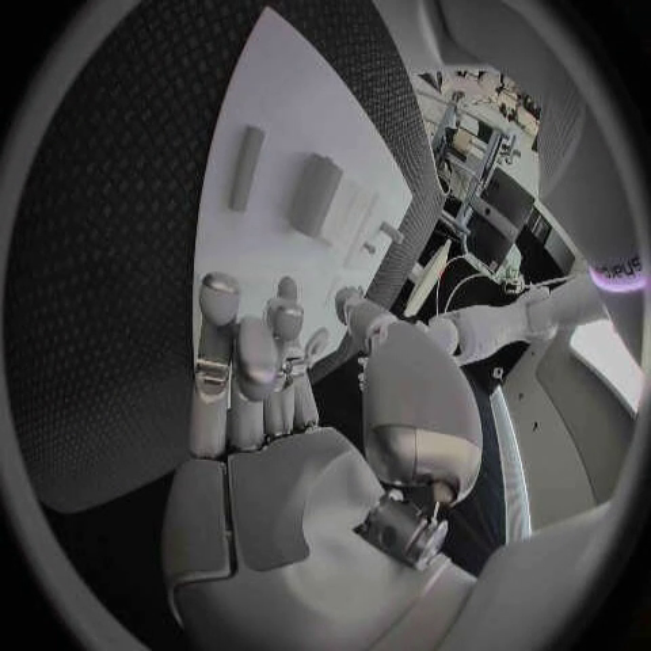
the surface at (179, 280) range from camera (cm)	12.5
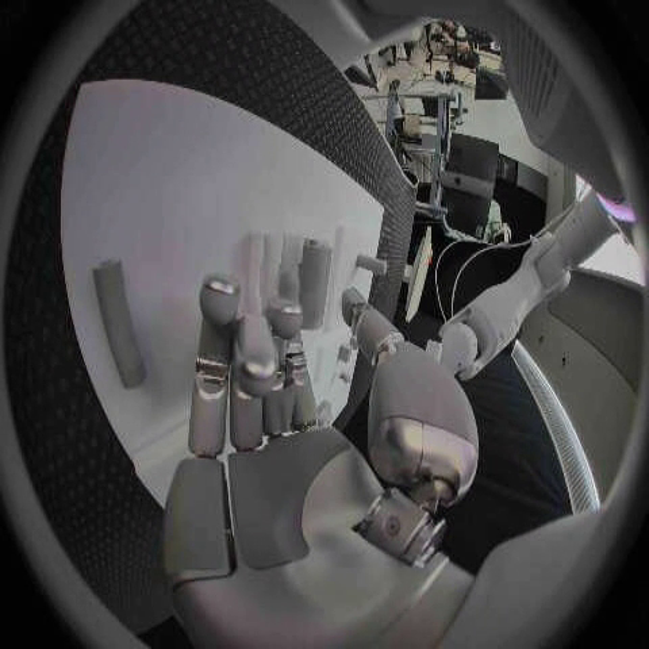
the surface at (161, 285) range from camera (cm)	7.6
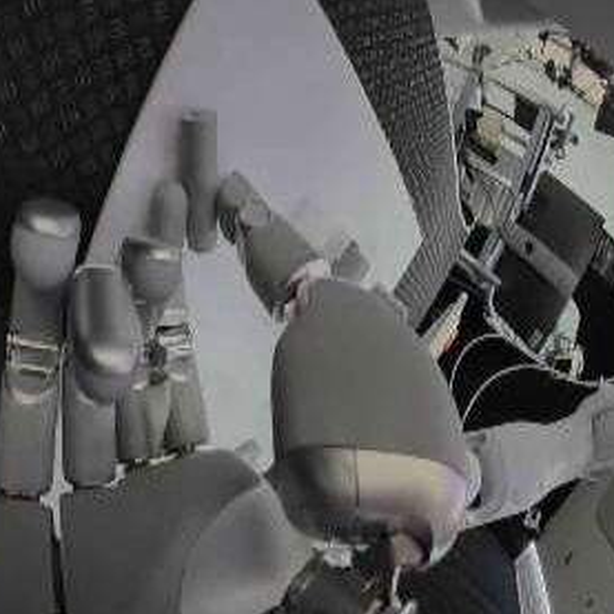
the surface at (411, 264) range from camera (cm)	43.7
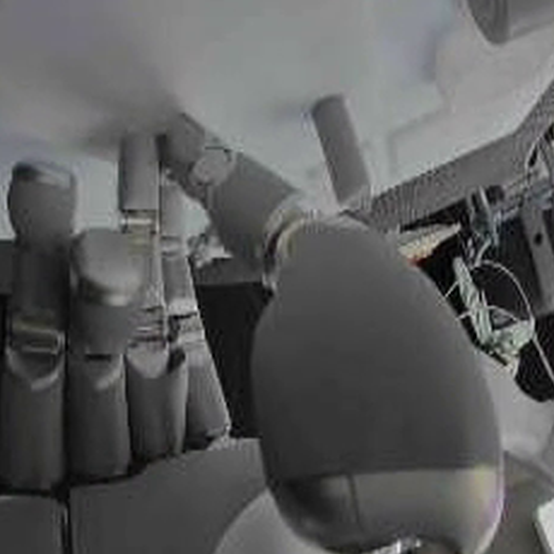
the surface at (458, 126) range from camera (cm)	23.6
